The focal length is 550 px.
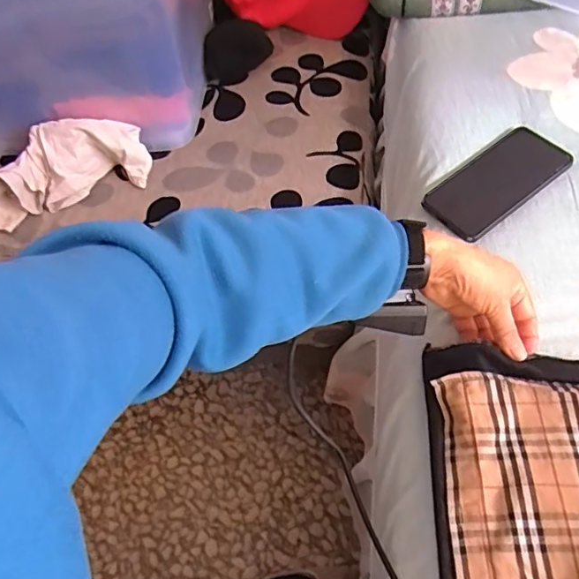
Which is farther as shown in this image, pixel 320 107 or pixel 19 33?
pixel 320 107

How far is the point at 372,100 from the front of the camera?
86.5cm

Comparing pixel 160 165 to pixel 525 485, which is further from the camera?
pixel 160 165

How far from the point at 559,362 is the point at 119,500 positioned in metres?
0.769

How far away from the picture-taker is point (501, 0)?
2.462ft

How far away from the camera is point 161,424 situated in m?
1.013

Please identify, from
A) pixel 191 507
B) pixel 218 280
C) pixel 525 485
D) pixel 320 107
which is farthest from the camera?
pixel 191 507

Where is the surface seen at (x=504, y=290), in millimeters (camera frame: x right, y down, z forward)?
(184, 1, 462)

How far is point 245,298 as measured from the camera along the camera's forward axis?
376 millimetres

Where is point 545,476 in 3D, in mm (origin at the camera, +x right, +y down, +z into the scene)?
(200, 146, 429)

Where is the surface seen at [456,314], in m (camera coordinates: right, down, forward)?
(0.159, 0.023, 0.514)

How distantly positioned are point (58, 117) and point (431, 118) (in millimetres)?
493

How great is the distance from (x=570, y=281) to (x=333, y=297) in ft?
0.889

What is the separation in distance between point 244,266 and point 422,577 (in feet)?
0.930

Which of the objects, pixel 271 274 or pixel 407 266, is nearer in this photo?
pixel 271 274

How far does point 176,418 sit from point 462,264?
0.714 meters

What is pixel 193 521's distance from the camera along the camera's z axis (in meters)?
0.925

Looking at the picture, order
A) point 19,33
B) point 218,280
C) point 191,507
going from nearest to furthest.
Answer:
point 218,280 < point 19,33 < point 191,507

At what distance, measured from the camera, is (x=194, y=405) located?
1.024 meters

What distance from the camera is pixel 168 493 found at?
37.31 inches

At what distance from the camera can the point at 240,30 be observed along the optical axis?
2.826 ft

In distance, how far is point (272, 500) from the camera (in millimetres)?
931

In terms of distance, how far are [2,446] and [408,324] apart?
351 mm
